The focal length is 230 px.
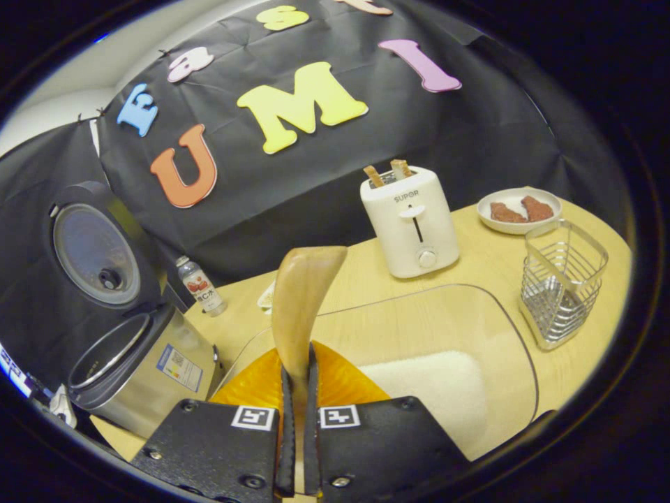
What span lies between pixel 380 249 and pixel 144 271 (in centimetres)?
49.1

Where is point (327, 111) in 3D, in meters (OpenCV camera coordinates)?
(0.001, -0.470, 0.544)

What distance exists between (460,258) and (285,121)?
0.623 m

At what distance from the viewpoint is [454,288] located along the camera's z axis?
0.998 feet

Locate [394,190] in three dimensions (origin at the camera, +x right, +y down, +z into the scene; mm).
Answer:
(89, -98, 305)

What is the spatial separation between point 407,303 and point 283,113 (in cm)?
66.4

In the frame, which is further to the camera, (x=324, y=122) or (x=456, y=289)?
(x=324, y=122)

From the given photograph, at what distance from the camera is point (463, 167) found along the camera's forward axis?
1.897 ft

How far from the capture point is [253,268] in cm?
74.4

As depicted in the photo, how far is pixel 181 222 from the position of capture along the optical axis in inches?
26.47

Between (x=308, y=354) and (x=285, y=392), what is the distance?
2.9cm

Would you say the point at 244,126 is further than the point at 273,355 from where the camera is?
Yes

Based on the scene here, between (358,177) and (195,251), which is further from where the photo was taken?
(195,251)

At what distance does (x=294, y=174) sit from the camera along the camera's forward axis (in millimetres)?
626

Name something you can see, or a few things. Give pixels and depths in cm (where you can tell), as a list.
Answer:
- toaster (410, 223): 31.3 cm
- small bottle (201, 287): 46.5 cm
- cooker (141, 377): 10.9 cm
- plate (518, 209)
- wire holder (561, 287)
- clear tray (497, 307)

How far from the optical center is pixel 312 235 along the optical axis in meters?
0.697

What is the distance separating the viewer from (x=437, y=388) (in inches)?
6.32

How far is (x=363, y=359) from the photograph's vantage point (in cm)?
24.6
